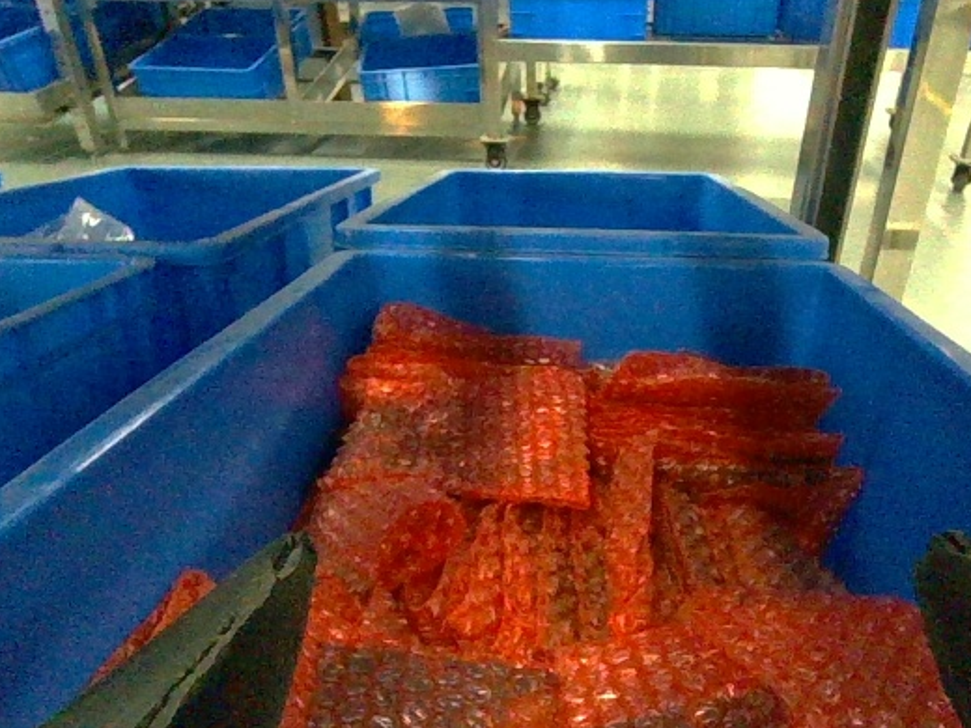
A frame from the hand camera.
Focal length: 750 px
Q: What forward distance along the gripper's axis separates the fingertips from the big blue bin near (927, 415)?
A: 8.9 inches
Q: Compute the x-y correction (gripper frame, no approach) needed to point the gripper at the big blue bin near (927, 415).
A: Right by 6.7 inches, down by 4.8 inches
